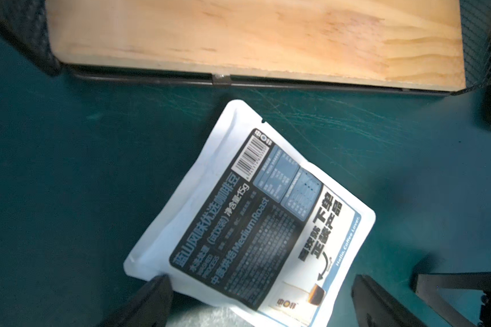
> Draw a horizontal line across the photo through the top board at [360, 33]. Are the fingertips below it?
Yes.
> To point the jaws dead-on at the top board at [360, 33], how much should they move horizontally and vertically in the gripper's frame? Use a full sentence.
The sideways and vertical offset from the gripper's axis to the top board at [360, 33] is 65 millimeters to the right and 104 millimeters up.
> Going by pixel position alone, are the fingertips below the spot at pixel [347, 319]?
No.
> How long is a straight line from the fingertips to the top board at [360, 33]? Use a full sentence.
The distance from the fingertips to the top board at [360, 33] is 152 millimeters.
